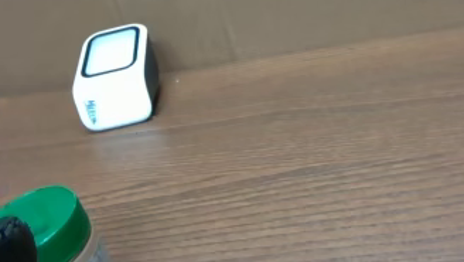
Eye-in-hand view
I'm aiming for the green cap @ (48, 208): left or right from here? left
Would moving the gripper 0.07 m in its pointing direction leave it still before the green cap @ (48, 208)? Return a boolean. true
